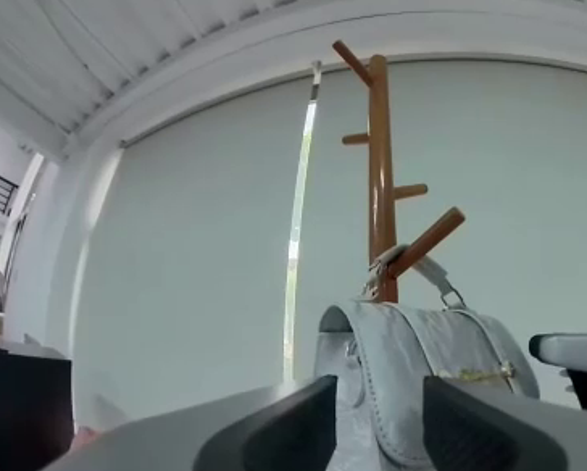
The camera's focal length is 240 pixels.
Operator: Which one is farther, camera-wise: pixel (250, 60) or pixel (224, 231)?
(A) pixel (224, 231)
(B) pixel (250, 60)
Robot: (B) pixel (250, 60)
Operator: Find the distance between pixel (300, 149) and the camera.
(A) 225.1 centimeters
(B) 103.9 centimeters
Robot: (B) 103.9 centimeters
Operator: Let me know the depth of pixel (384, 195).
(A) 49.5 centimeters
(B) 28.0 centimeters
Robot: (B) 28.0 centimeters
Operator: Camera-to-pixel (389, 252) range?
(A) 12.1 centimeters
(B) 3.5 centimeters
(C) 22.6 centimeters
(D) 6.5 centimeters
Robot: (C) 22.6 centimeters
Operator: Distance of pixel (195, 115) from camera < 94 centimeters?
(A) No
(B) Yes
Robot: (A) No
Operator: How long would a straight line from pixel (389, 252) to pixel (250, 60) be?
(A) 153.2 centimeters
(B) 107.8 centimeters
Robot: (A) 153.2 centimeters
